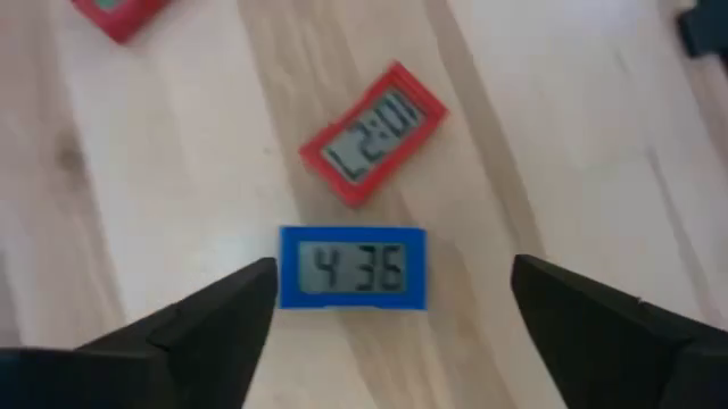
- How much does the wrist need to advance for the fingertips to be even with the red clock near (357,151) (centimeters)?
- 7.0 cm
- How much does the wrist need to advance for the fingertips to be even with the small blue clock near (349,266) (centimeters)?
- 4.5 cm
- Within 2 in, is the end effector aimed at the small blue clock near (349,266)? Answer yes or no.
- Yes
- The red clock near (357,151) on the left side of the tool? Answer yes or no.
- Yes
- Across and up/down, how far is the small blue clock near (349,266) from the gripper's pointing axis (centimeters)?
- 1.7 cm left; 2.3 cm down
